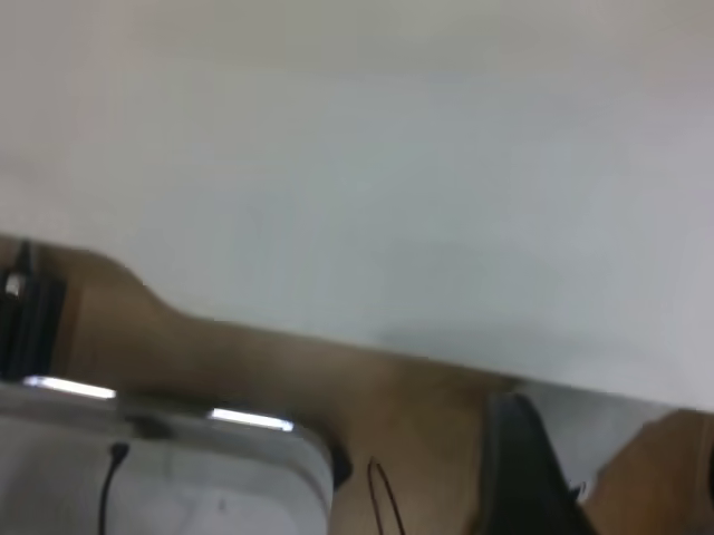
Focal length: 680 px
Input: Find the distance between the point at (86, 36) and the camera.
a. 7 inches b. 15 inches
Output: b.
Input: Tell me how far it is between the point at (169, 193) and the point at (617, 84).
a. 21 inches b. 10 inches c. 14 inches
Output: b.
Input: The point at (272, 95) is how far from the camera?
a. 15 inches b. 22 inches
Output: a.
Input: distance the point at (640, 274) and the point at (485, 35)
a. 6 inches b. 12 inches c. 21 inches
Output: a.
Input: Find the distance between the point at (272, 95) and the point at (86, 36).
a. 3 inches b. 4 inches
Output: b.
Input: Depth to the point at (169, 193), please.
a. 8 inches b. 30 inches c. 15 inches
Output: c.
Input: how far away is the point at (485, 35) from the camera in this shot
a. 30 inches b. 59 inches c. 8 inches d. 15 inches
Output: d.
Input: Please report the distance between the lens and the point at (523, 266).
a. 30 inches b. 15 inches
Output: b.
